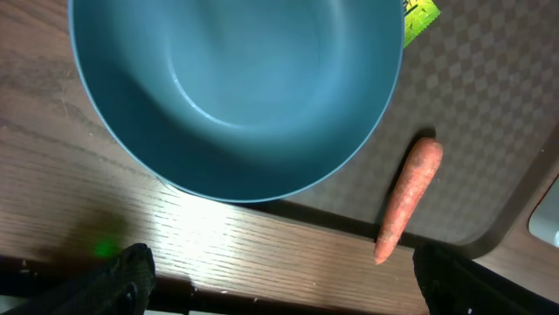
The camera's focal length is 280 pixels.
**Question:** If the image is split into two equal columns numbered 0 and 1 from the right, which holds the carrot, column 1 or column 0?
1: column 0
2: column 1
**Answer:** 1

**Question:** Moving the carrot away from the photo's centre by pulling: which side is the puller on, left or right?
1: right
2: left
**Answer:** 1

